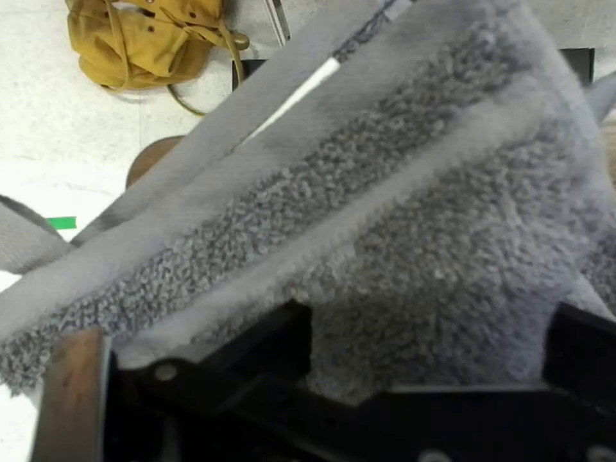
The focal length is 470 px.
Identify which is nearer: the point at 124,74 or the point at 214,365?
the point at 214,365

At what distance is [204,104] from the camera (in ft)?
3.08

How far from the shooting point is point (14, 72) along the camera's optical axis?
969 mm

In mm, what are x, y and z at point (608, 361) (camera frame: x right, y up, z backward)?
(67, -29, -101)

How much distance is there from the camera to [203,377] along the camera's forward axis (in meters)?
0.09

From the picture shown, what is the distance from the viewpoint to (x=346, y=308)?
0.12 metres

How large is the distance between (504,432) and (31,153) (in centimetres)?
108.9

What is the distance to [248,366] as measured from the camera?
0.336 feet

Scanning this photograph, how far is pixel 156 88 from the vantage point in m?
0.94

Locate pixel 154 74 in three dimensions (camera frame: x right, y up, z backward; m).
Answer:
(-0.281, 0.289, -0.884)

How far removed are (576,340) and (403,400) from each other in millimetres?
50

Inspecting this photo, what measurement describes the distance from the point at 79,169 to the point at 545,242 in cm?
100.8

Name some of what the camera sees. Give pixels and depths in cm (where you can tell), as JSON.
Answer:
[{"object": "towel", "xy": [432, 244], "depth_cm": 11.2}, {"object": "yellow bag", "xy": [149, 42]}]

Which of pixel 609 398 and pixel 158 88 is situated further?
pixel 158 88

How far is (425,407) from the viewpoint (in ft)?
0.27

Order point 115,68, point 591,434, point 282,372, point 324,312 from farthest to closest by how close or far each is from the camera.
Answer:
1. point 115,68
2. point 324,312
3. point 282,372
4. point 591,434

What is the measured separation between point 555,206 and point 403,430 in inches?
2.55

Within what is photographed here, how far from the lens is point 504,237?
0.11 metres
